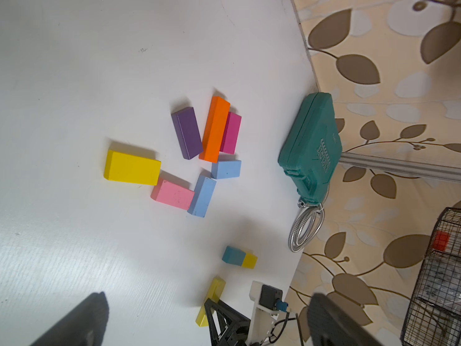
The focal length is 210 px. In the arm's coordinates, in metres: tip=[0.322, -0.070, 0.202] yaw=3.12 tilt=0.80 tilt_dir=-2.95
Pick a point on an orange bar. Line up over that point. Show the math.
Orange bar: pixel (220, 105)
Going straight down, the gripper lands at: (82, 196)
Offset right in the picture ≈ 0.190 m
Offset up in the picture ≈ 0.086 m
Picture right, in the arm's axes = (cos(yaw), sin(yaw)) = (cos(3.12), sin(3.12)) = (-1.000, 0.022)
Picture up, in the arm's axes = (-sin(yaw), cos(yaw)) = (-0.022, -1.000)
Move = offset right × picture right + offset up × picture up = 0.190 × (-1.000, 0.022) + 0.086 × (-0.022, -1.000) = (-0.192, -0.082) m
New position = tip + move = (0.322, -0.070) + (-0.192, -0.082) = (0.130, -0.152) m
Distance to move = √((-0.192)² + (-0.082)²) = 0.209 m
Lined up to begin with (within 0.02 m)? 0.209 ≥ 0.02, so no
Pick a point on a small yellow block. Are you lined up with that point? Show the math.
Small yellow block: pixel (126, 167)
Going straight down, the gripper lands at: (82, 196)
Offset right in the picture ≈ 0.045 m
Offset up in the picture ≈ 0.023 m
Picture right, in the arm's axes = (cos(yaw), sin(yaw)) = (cos(3.12), sin(3.12)) = (-1.000, 0.022)
Picture up, in the arm's axes = (-sin(yaw), cos(yaw)) = (-0.022, -1.000)
Move = offset right × picture right + offset up × picture up = 0.045 × (-1.000, 0.022) + 0.023 × (-0.022, -1.000) = (-0.046, -0.022) m
New position = tip + move = (0.322, -0.070) + (-0.046, -0.022) = (0.276, -0.092) m
Distance to move = √((-0.046)² + (-0.022)²) = 0.051 m
Lined up (within 0.02 m)? 0.051 ≥ 0.02, so no
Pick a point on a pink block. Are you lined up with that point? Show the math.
Pink block: pixel (168, 193)
Going straight down, the gripper lands at: (82, 196)
Offset right in the picture ≈ 0.096 m
Offset up in the picture ≈ -0.019 m
Picture right, in the arm's axes = (cos(yaw), sin(yaw)) = (cos(3.12), sin(3.12)) = (-1.000, 0.022)
Picture up, in the arm's axes = (-sin(yaw), cos(yaw)) = (-0.022, -1.000)
Move = offset right × picture right + offset up × picture up = 0.096 × (-1.000, 0.022) + (-0.019) × (-0.022, -1.000) = (-0.096, 0.021) m
New position = tip + move = (0.322, -0.070) + (-0.096, 0.021) = (0.226, -0.049) m
Distance to move = √((-0.096)² + 0.021²) = 0.098 m
Lined up (within 0.02 m)? 0.098 ≥ 0.02, so no
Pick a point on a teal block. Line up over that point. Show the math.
Teal block: pixel (234, 255)
Going straight down, the gripper lands at: (82, 196)
Offset right in the picture ≈ 0.243 m
Offset up in the picture ≈ -0.184 m
Picture right, in the arm's axes = (cos(yaw), sin(yaw)) = (cos(3.12), sin(3.12)) = (-1.000, 0.022)
Picture up, in the arm's axes = (-sin(yaw), cos(yaw)) = (-0.022, -1.000)
Move = offset right × picture right + offset up × picture up = 0.243 × (-1.000, 0.022) + (-0.184) × (-0.022, -1.000) = (-0.239, 0.189) m
New position = tip + move = (0.322, -0.070) + (-0.239, 0.189) = (0.083, 0.119) m
Distance to move = √((-0.239)² + 0.189²) = 0.305 m
Lined up to begin with (within 0.02 m)? 0.305 ≥ 0.02, so no
